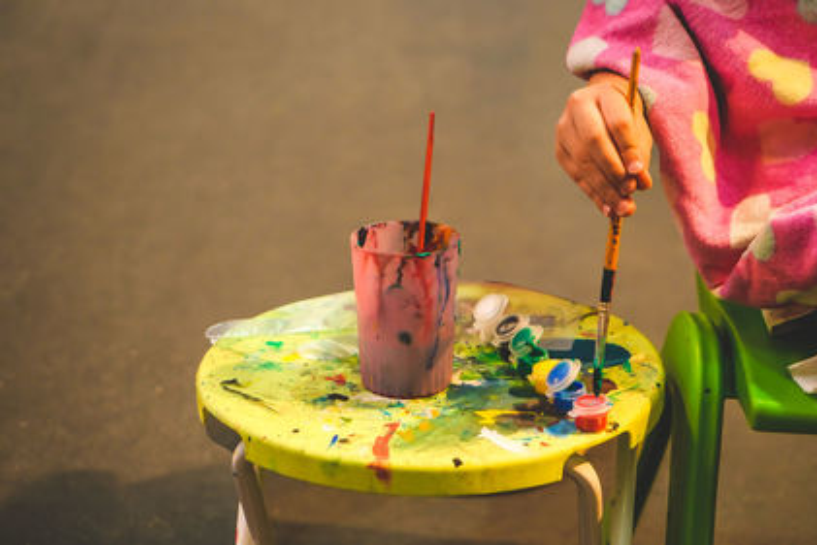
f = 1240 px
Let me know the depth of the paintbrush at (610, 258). approximately 0.86 meters
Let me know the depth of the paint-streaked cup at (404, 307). approximately 0.85 meters
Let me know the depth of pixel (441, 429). approximately 0.82 meters
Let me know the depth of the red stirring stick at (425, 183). approximately 0.84 meters
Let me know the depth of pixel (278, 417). approximately 0.83 meters
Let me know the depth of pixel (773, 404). approximately 0.87 meters
